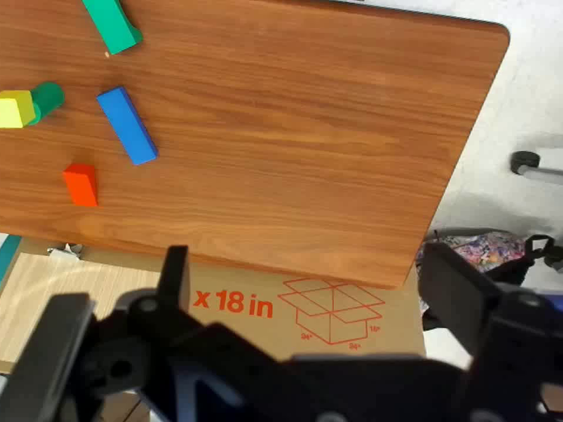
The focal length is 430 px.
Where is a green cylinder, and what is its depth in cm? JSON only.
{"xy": [48, 97], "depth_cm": 46.8}
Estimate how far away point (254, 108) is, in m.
0.480
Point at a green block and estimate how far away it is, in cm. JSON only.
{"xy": [121, 36], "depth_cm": 42.3}
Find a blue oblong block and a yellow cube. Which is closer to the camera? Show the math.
Blue oblong block: at (114, 100), depth ≈ 47.7 cm
Yellow cube: at (9, 104), depth ≈ 41.9 cm
Depths: 41.9 < 47.7
Closer to the camera: yellow cube
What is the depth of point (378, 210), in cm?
53.2
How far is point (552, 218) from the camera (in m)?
1.252
